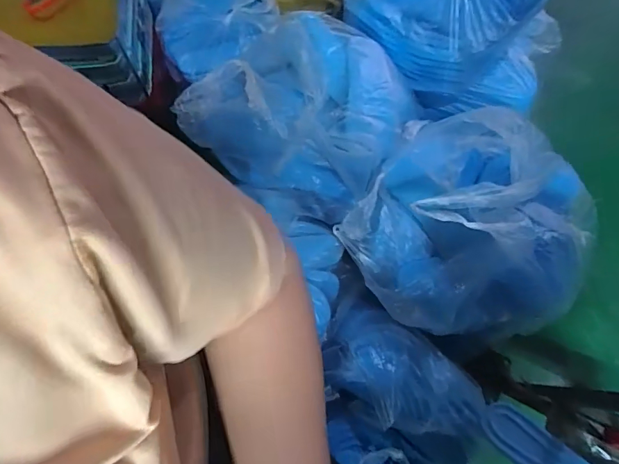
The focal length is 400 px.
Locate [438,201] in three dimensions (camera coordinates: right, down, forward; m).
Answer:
(0.160, -0.037, 0.491)

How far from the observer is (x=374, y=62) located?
2.124 feet

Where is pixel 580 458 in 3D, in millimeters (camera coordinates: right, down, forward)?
(355, 296, 519)

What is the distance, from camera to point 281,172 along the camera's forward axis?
2.259 ft

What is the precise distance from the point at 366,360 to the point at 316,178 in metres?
0.305

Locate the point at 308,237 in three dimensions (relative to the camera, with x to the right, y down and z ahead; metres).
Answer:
(-0.001, 0.009, 0.702)

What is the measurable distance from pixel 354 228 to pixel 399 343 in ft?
0.666

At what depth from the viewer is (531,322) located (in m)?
0.606

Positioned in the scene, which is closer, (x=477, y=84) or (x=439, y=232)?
(x=439, y=232)

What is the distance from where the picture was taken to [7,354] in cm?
12.1

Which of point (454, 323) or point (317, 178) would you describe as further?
point (317, 178)

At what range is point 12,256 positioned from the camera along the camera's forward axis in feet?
0.357

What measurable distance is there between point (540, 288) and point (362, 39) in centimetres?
49.5

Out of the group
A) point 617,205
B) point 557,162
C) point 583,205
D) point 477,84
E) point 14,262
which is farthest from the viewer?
point 617,205

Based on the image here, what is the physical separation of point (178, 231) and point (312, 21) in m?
0.633

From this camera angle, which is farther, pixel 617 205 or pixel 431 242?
pixel 617 205

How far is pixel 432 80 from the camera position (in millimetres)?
739

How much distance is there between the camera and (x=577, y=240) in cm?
63.8

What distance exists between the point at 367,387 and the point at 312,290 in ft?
0.574

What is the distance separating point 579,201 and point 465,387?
0.358 metres

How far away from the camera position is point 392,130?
0.646 meters

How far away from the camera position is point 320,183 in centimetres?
67.9

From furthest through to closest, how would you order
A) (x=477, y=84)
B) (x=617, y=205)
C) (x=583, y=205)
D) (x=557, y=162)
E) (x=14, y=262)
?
1. (x=617, y=205)
2. (x=477, y=84)
3. (x=583, y=205)
4. (x=557, y=162)
5. (x=14, y=262)
